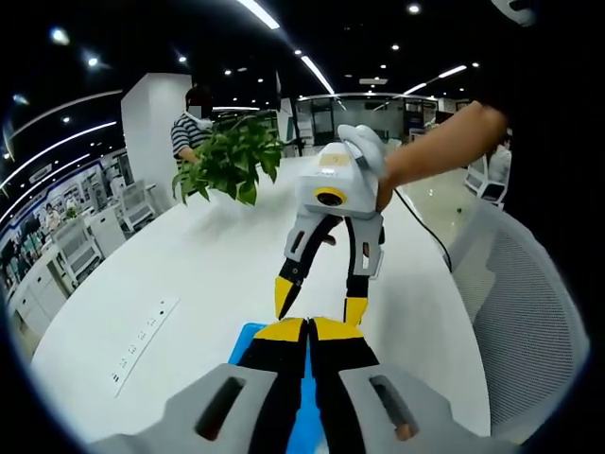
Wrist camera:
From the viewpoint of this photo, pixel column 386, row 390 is 4 centimetres away.
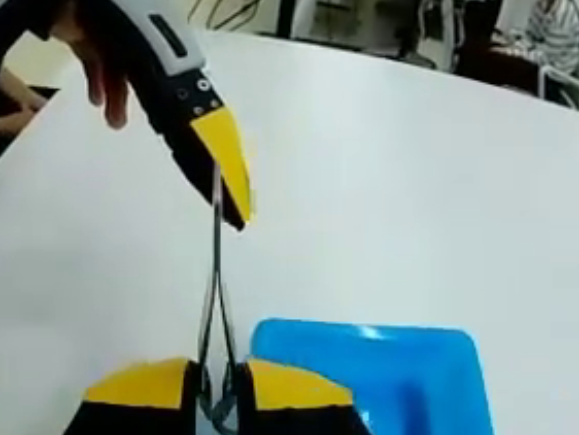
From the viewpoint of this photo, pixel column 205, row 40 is 60 centimetres away.
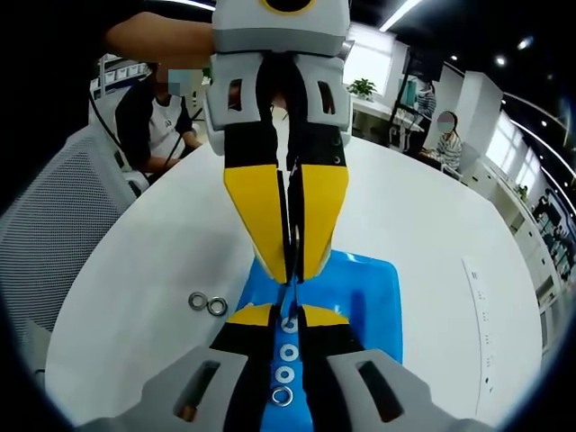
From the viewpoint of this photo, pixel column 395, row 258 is 23 centimetres away.
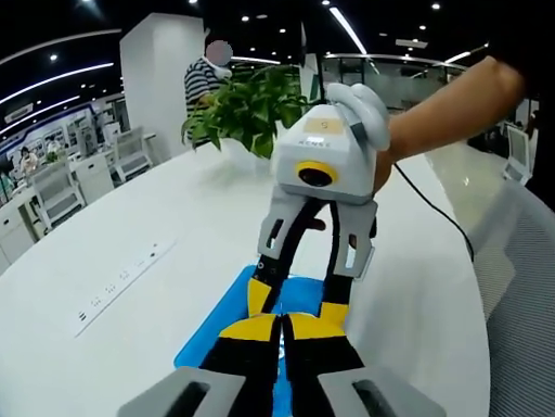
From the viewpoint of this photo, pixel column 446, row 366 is 16 centimetres away.
